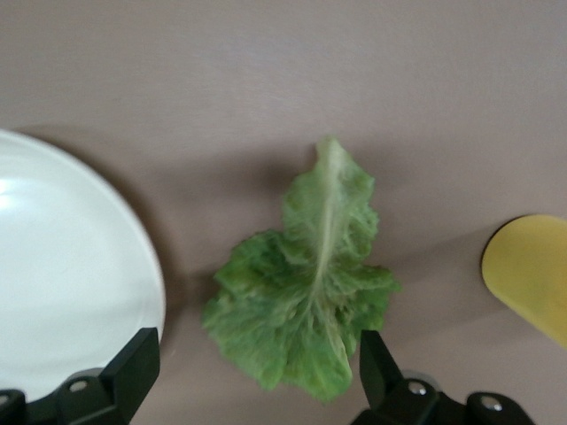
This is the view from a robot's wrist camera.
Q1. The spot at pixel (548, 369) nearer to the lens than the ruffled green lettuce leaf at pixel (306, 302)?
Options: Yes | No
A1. No

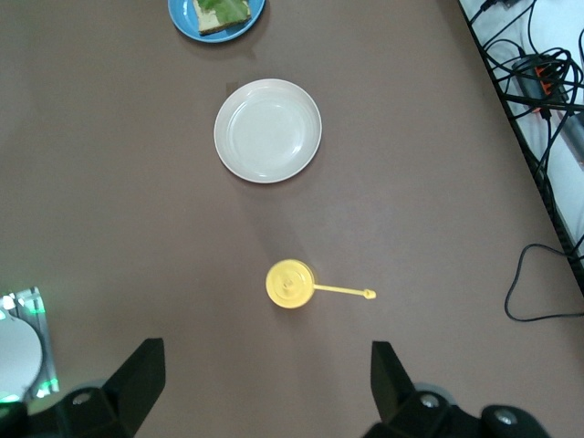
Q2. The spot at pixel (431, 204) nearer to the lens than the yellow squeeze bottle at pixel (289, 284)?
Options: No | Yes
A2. No

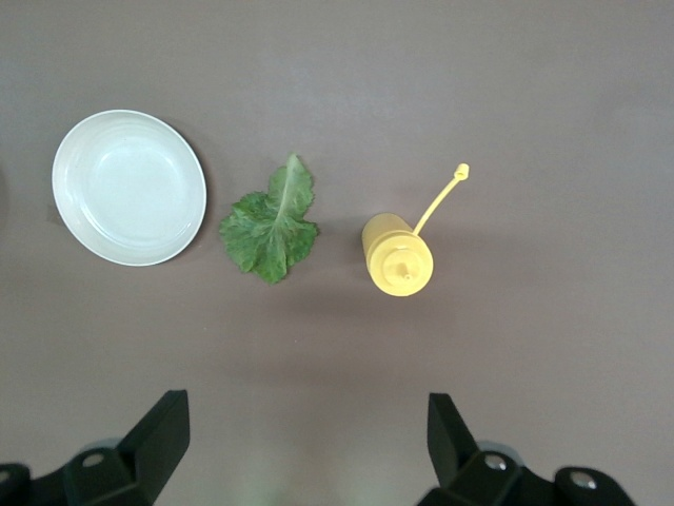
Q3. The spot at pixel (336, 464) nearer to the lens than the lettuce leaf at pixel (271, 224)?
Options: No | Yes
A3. No

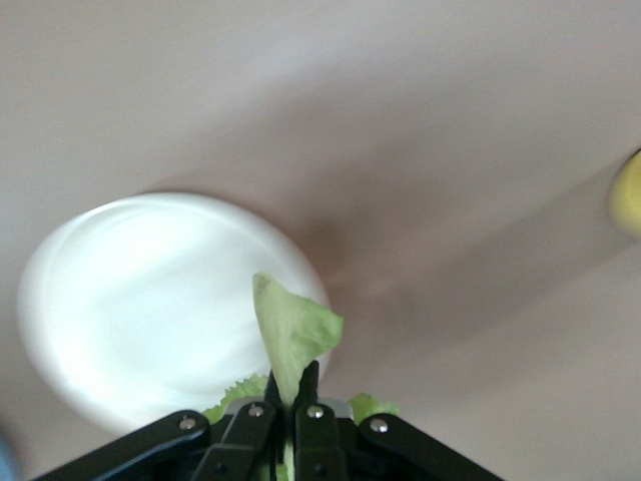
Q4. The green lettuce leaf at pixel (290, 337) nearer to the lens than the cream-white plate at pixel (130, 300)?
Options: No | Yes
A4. Yes

